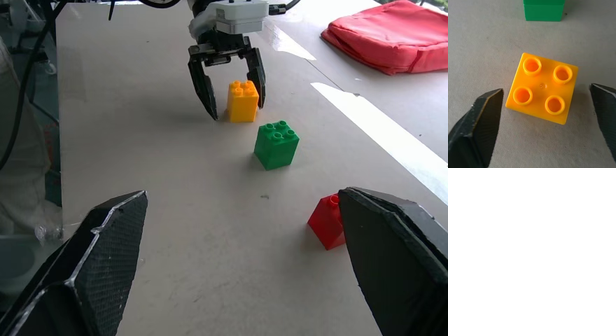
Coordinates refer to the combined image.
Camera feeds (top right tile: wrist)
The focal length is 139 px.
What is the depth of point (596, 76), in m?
0.103
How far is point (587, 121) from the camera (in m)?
0.096
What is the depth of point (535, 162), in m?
0.092
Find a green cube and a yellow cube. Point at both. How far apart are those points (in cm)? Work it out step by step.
Green cube: pixel (544, 10), depth ≈ 10.8 cm
Yellow cube: pixel (542, 87), depth ≈ 8.3 cm
Difference across the image ≈ 6.1 cm
Depth difference = 10.8 - 8.3 = 2.5 cm
Total distance = sqrt(difference across the image^2 + depth difference^2) = sqrt(6.1^2 + 2.5^2) = 6.6 cm
